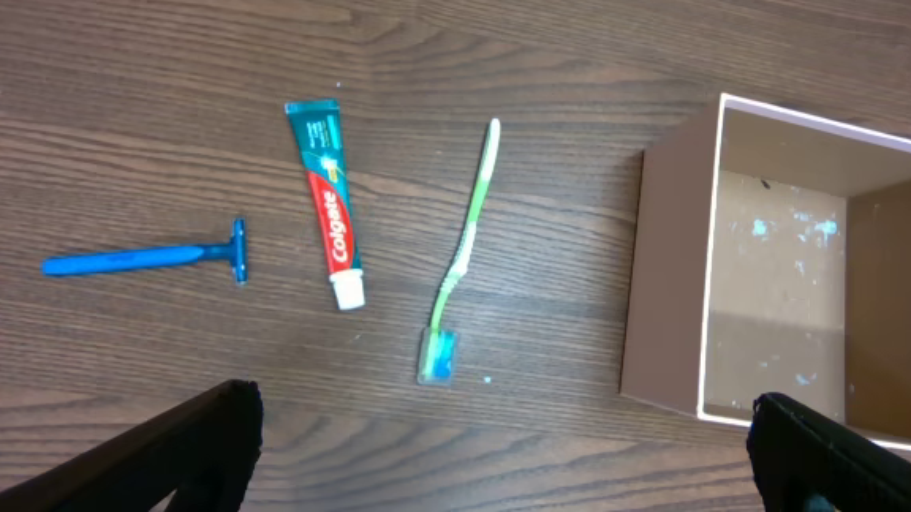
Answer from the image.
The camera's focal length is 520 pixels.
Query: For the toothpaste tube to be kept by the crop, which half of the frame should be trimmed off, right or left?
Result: right
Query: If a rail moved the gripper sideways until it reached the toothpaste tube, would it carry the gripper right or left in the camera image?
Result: left
